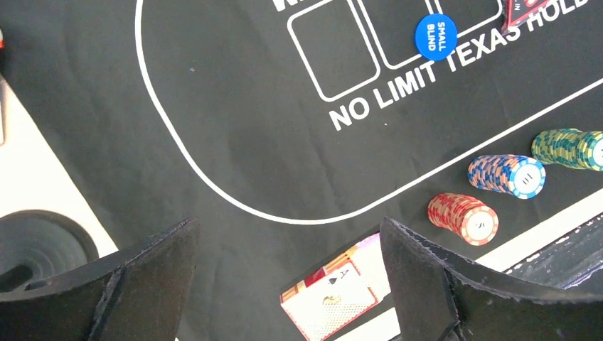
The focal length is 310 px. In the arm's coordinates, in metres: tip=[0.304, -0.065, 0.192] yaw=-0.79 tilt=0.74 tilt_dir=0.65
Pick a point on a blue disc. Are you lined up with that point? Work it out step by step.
Blue disc: pixel (436, 32)
Spot straight below the gripper: (276, 177)
Offset right in the picture ~ 0.171 m
Offset up in the picture ~ 0.158 m
Picture right, in the arm's axes = (cos(yaw), sin(yaw)) = (cos(-0.79), sin(-0.79)) = (0.704, -0.710)
Picture up, in the arm's axes = (-sin(yaw), cos(yaw)) = (0.710, 0.704)
Move = offset right * picture right + offset up * picture up = 0.171 * (0.704, -0.710) + 0.158 * (0.710, 0.704) = (0.233, -0.010) m
New position = tip + move = (0.304, -0.065) + (0.233, -0.010) = (0.537, -0.075) m
Distance to move = sqrt(0.233**2 + (-0.010)**2) = 0.233 m
Lined up (within 0.02 m)? 0.233 >= 0.02, so no
